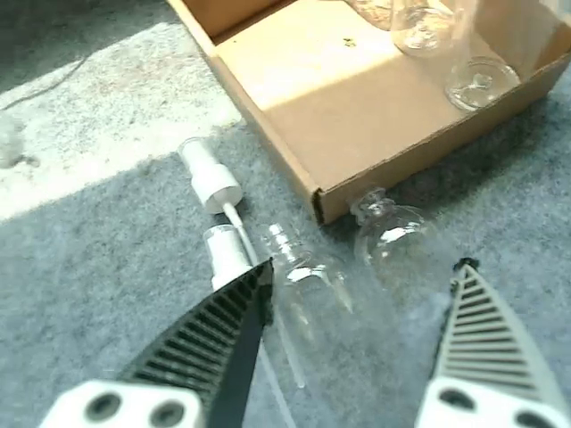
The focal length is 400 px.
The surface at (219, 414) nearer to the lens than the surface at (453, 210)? Yes
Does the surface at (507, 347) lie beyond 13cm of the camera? No
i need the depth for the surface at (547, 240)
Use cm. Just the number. 19.2
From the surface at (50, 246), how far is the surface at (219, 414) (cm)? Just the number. 18.9
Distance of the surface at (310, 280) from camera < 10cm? No
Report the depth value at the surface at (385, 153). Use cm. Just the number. 21.9
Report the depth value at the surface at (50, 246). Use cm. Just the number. 22.8
